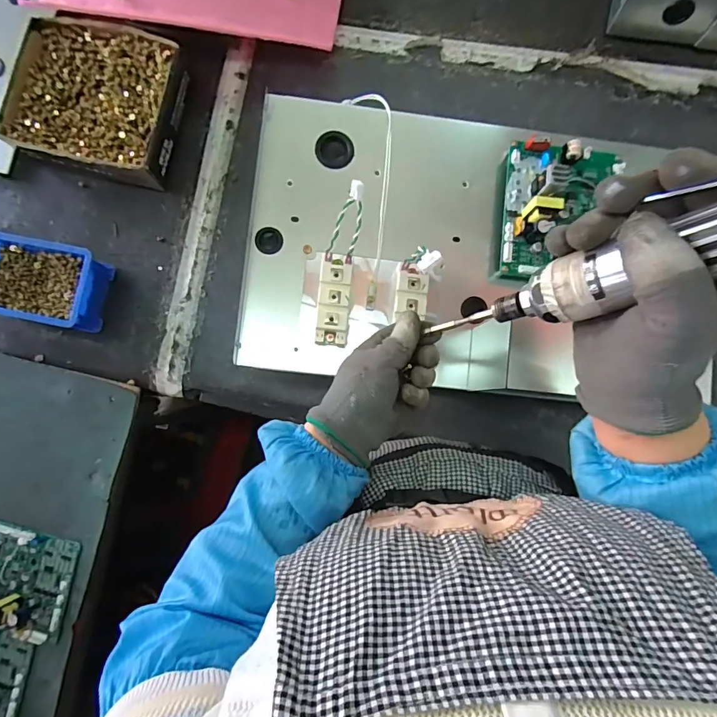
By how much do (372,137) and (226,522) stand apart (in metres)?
0.431

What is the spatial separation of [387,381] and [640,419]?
181mm

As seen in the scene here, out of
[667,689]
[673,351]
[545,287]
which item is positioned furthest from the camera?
[545,287]

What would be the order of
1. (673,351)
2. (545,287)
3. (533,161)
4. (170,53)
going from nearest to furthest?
(673,351)
(545,287)
(533,161)
(170,53)

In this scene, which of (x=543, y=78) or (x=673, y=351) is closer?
(x=673, y=351)

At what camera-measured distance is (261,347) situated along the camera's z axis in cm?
46.1

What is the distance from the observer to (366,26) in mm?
597

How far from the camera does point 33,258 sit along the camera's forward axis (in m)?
0.559

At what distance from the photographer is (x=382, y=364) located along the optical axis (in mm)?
356

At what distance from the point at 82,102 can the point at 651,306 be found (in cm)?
70.4

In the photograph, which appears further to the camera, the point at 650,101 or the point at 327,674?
the point at 650,101

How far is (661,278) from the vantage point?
0.674ft

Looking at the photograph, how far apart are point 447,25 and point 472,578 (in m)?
0.674

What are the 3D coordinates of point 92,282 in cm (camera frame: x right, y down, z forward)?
(-33.7, -9.4, 54.2)

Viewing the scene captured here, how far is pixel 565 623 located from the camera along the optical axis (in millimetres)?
181

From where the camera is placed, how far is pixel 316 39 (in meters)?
0.566

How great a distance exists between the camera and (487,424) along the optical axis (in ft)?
1.704

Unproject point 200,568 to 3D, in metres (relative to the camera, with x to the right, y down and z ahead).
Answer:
(-0.120, 0.160, 0.314)

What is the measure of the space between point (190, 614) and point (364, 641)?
164mm

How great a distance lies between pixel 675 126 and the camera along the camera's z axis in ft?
1.817

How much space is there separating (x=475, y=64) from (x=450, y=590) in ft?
2.086

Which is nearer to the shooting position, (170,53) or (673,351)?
(673,351)

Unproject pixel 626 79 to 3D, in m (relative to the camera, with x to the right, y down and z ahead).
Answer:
(0.346, -0.359, 0.563)
